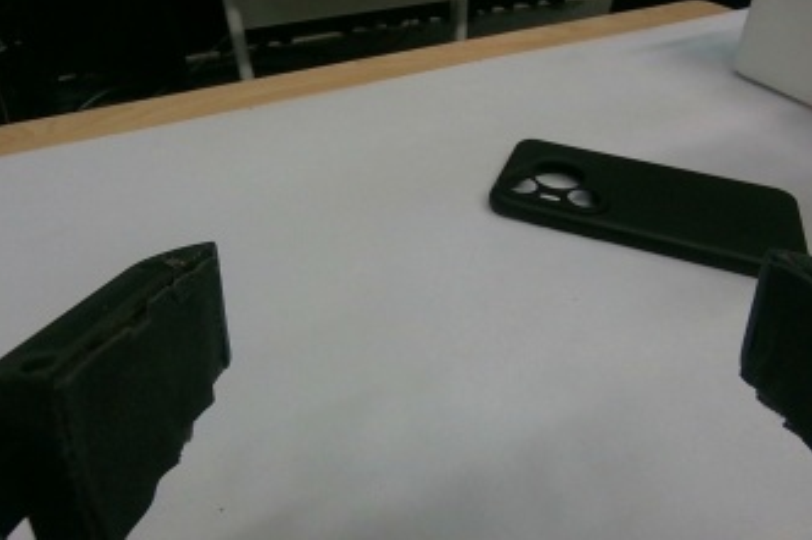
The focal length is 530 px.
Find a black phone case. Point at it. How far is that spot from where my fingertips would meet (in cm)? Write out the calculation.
Where the fingertips would meet: at (480, 283), depth ≈ 11.4 cm
Black phone case: at (695, 216), depth ≈ 28.5 cm
Ahead = object depth − fingertip depth = 28.5 − 11.4 = 17.1 cm
Right of the fingertips ≈ 13.1 cm
Down from the fingertips ≈ -2.5 cm
Total distance = √(ahead² + right² + down²) = √(17.1² + 13.1² + (-2.5)²) = 21.7 cm
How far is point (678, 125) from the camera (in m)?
0.38
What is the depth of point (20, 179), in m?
0.32
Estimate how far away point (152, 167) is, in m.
0.33
